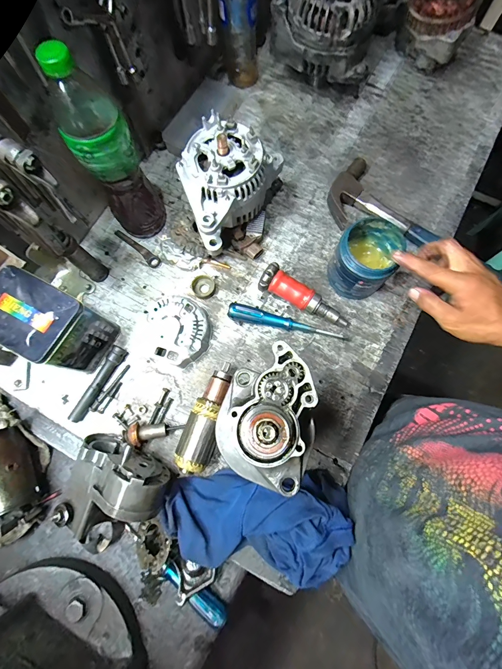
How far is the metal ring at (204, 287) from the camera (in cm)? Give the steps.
Opposite edges: (190, 287), (216, 287)
True size across the view ≈ 4.3 cm
Apparent size = 216 − 190 = 26 px
Focal length ≈ 310 px
Depth = focal length × true size ÷ apparent size = 310 × 4.3 ÷ 26 = 51.3 cm
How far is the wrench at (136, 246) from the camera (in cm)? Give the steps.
Opposite edges: (119, 230), (158, 266)
True size across the view ≈ 9.3 cm
Apparent size = √((158 − 119)² + (266 − 230)²) = 53 px
Depth = focal length × true size ÷ apparent size = 310 × 9.3 ÷ 53 = 54.4 cm
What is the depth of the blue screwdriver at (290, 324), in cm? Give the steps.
Opposite edges: (228, 310), (347, 340)
True size across the view ≈ 19.7 cm
Apparent size = √((347 − 228)² + (340 − 310)²) = 123 px
Depth = focal length × true size ÷ apparent size = 310 × 19.7 ÷ 123 = 49.7 cm
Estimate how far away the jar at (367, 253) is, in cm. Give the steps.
Opposite edges: (383, 220), (347, 298)
True size across the view ≈ 13.5 cm
Apparent size = √((383 − 347)² + (298 − 220)²) = 86 px
Depth = focal length × true size ÷ apparent size = 310 × 13.5 ÷ 86 = 48.7 cm
